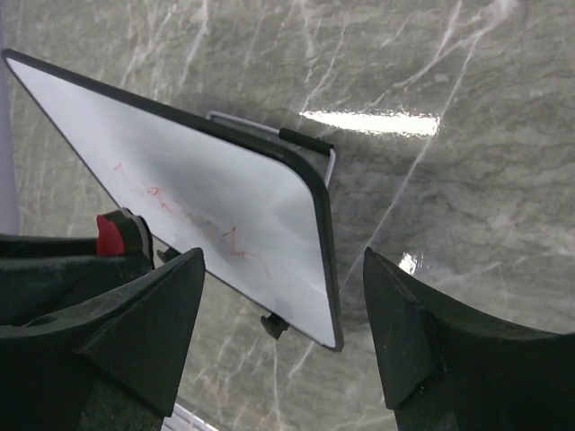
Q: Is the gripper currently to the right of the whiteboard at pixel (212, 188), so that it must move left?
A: yes
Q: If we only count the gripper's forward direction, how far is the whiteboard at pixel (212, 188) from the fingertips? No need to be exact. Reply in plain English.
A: About 6 cm along the axis.
